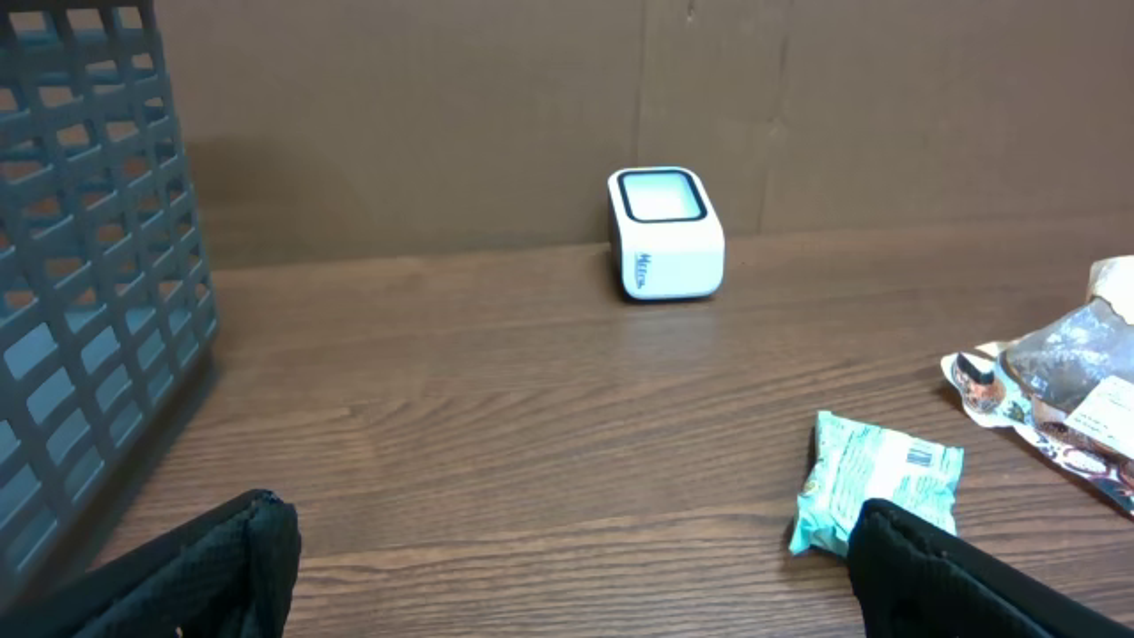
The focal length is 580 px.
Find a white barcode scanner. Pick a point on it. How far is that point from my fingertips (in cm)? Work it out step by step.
Where the fingertips would meet: pixel (562, 524), depth ≈ 9.5 cm
White barcode scanner: pixel (667, 236), depth ≈ 48.7 cm
Ahead = object depth - fingertip depth = 48.7 - 9.5 = 39.2 cm
Right of the fingertips ≈ 8.4 cm
Down from the fingertips ≈ -10.4 cm
Distance = √(ahead² + right² + down²) = √(39.2² + 8.4² + (-10.4)²) = 41.4 cm
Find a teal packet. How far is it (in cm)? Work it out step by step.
Pixel: (876, 463)
Edge pixels: (806, 482), (951, 508)
Apparent size = √((951 - 806)² + (508 - 482)²) = 147 px
Actual size ≈ 7.3 cm
Depth = focal length · actual size / apparent size = 580 · 7.3 / 147 = 28.8 cm
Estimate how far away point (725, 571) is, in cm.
27.8
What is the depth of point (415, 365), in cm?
43.2
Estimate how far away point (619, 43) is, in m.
0.542
